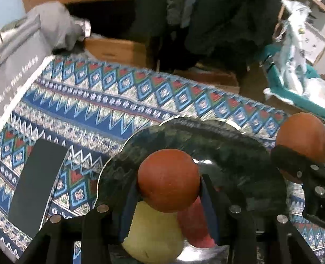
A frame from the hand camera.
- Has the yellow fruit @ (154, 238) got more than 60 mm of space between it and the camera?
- Yep
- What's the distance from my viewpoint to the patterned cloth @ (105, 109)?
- Approx. 270 mm
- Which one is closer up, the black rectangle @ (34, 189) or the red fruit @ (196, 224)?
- The red fruit
